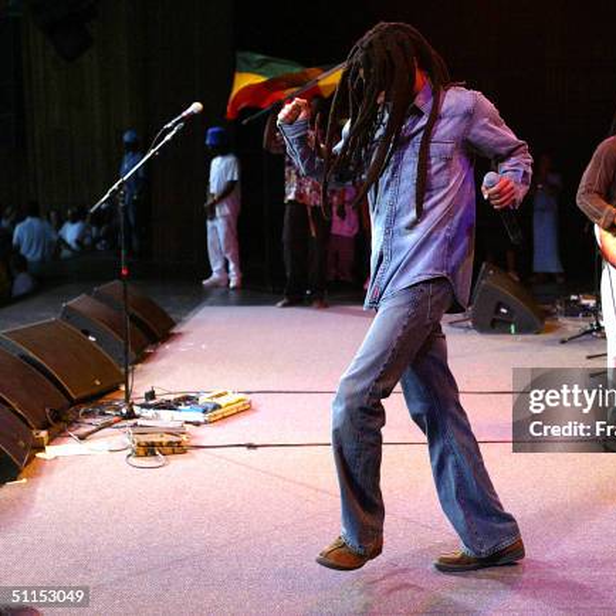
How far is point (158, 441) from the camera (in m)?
5.637
